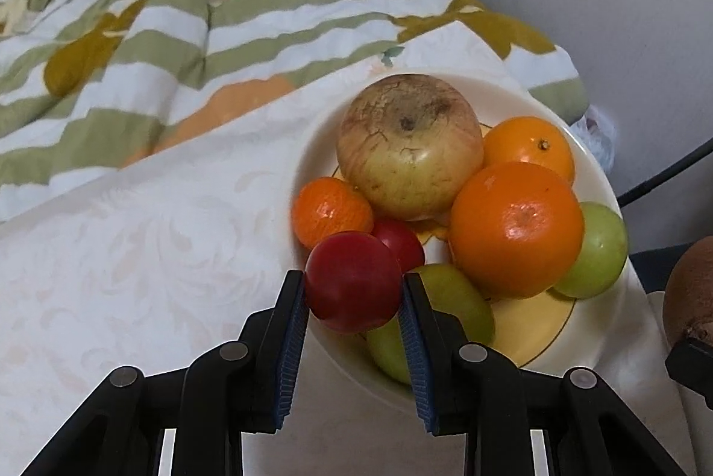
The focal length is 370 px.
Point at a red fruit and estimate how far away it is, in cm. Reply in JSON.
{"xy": [354, 282], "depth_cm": 10.5}
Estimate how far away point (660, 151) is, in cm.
51.4
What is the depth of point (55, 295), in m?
0.156
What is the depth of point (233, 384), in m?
0.069
